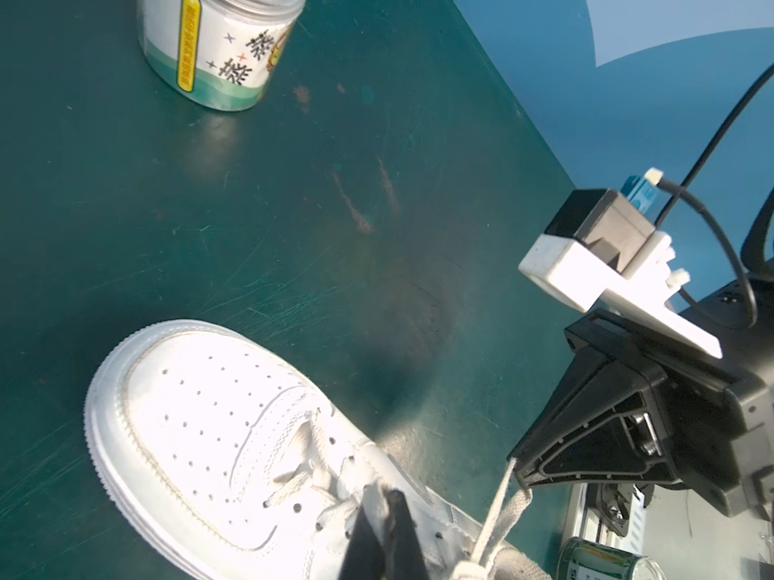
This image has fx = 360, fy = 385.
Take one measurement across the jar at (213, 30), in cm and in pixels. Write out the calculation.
Actual span ≈ 8.5 cm
Edges: (139, 30), (290, 30)
Span in pixels = 290 - 139 = 151 px
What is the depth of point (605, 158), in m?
0.496
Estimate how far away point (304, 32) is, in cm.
29.1
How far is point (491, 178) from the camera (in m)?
0.397
